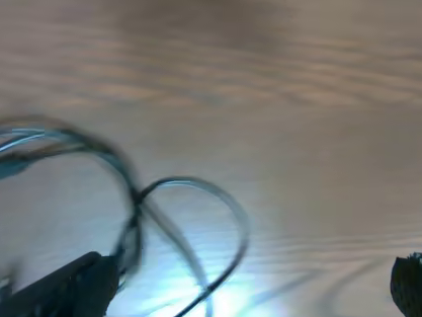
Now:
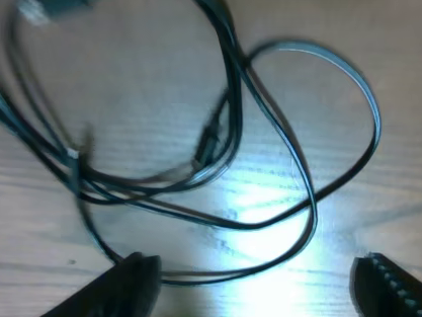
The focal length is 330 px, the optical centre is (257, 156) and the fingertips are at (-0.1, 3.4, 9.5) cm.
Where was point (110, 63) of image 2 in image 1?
[38, 207]
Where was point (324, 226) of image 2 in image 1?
[221, 313]
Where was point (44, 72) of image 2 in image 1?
out of view
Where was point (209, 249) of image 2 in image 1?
out of view
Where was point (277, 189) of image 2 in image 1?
[179, 288]
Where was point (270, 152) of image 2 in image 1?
[169, 259]
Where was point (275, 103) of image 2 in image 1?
[170, 221]
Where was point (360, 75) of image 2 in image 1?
[227, 196]
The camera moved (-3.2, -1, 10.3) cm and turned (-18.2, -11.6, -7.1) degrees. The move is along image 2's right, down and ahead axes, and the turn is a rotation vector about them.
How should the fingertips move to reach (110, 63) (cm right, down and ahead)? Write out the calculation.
Match in image 1: (38, 207)
Lens distortion: small, but there's too little parallax to triangulate reliably
Depth ≈ 21.5 cm
Right of the camera = (x − centre x) × depth / focal length = (110 − 257) × 21.5 / 330 = -9.6 cm
Down from the camera = (y − centre y) × depth / focal length = (63 − 156) × 21.5 / 330 = -6.1 cm
Offset = (right, down, depth) − fingertips = (-9.6, -6.1, 21.5) − (-0.1, 3.4, 9.5) = (-9.5, -9.5, 12.0) cm
Between the fingers? no
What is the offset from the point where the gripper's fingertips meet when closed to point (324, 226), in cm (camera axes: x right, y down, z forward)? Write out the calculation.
Match in image 1: (221, 313)
Lens distortion: small
Without the rotation = (221, 313) rotated by (18.2, 11.6, 7.1) degrees = (277, 196)
Shift in x = 277 − 324 = -47 px
Pixels from centre = 277 − 257 = 20 px
Depth = (focal length × move right − pixels from centre × move ahead) / shift = (330 × (-3.2) − 20 × 10.3) / (-47) = (-1056 − 206) / (-47) = -1262 / (-47) = 26.9 cm
Right of the camera = (x − centre x) × depth / focal length = (324 − 257) × 26.9 / 330 = 5.5 cm
Down from the camera = (y − centre y) × depth / focal length = (226 − 156) × 26.9 / 330 = 5.7 cm
Offset = (right, down, depth) − fingertips = (5.5, 5.7, 26.9) − (-0.1, 3.4, 9.5) = (5.6, 2.3, 17.4) cm
Between the fingers? no
